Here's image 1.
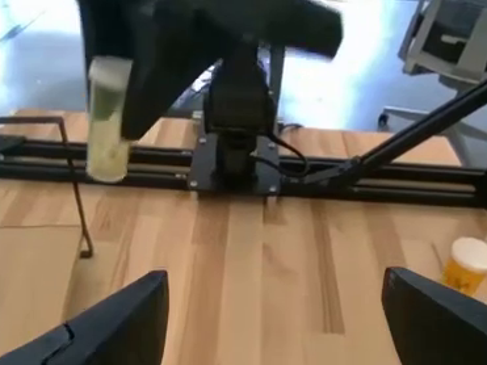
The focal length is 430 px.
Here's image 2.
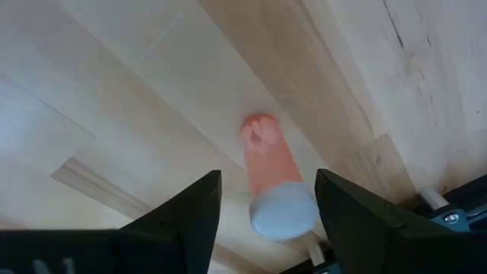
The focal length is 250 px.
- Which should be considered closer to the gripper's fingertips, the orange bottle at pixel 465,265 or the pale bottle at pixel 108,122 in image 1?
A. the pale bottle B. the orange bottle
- A.
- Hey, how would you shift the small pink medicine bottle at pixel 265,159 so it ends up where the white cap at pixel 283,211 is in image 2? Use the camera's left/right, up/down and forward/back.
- 0.5 cm right, 1.7 cm down, 2.2 cm back
